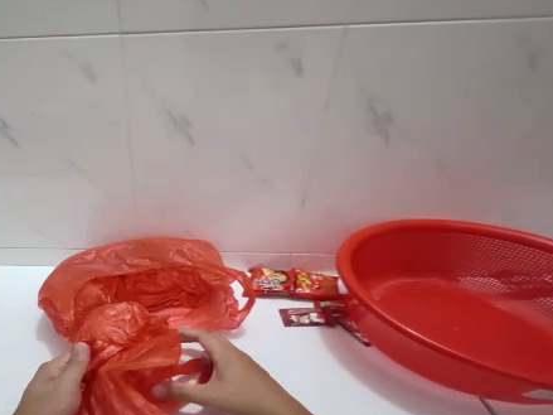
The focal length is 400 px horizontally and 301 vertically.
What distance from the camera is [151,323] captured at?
0.361 m

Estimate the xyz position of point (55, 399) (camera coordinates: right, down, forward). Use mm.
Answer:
(-201, 240, 307)

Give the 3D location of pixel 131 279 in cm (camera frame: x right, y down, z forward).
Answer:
(-20.9, 14.1, 54.8)

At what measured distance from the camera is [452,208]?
2.284 feet

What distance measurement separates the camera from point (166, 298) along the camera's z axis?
1.853 feet

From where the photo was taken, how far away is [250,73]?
52.1cm

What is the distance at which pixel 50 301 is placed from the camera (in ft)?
1.336

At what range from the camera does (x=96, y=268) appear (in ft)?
1.597

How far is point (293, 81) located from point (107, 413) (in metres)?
0.523

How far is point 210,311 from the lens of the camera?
0.554m

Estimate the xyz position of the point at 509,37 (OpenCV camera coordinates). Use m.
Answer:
(0.229, -0.230, 0.551)

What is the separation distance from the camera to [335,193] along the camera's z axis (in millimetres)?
649

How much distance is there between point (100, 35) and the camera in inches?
18.24
